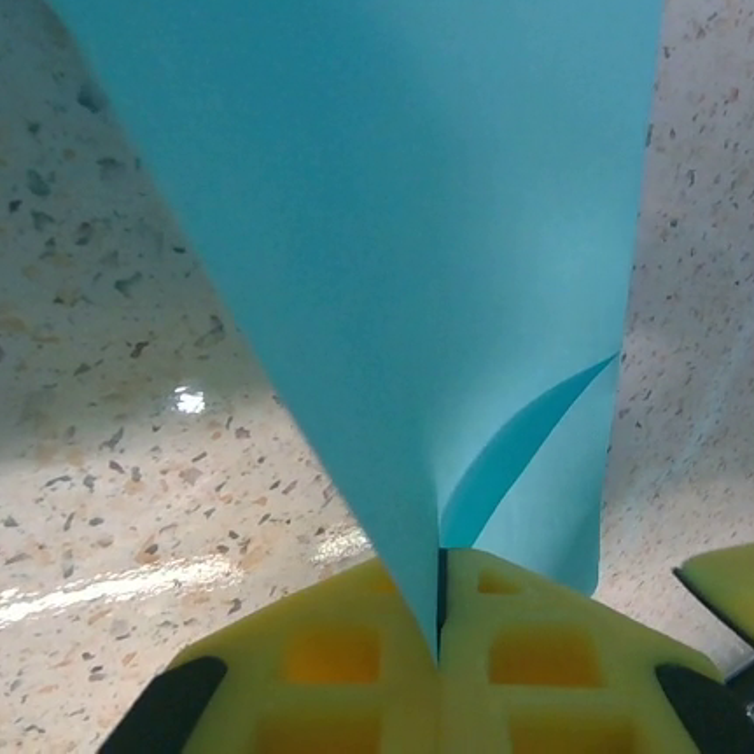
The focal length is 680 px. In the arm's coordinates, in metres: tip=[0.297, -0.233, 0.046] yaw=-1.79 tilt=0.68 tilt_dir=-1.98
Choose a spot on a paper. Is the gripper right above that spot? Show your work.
Paper: at (385, 111)
Spot straight below the gripper: (306, 438)
Offset right in the image ~ 0.018 m
Offset up in the image ~ 0.053 m
Image right, in the arm's axes = (cos(yaw), sin(yaw)) = (cos(-1.79), sin(-1.79)) = (-0.217, -0.976)
Image up, in the arm's axes = (-sin(yaw), cos(yaw)) = (0.976, -0.217)
Move = offset right * image right + offset up * image up = 0.018 * (-0.217, -0.976) + 0.053 * (0.976, -0.217) = (0.048, -0.029) m
Target = tip + move = (0.297, -0.233) + (0.048, -0.029) = (0.345, -0.262) m
Distance to move = sqrt(0.048**2 + (-0.029)**2) = 0.056 m
Lined up (within 0.02 m)? 0.056 >= 0.02, so no
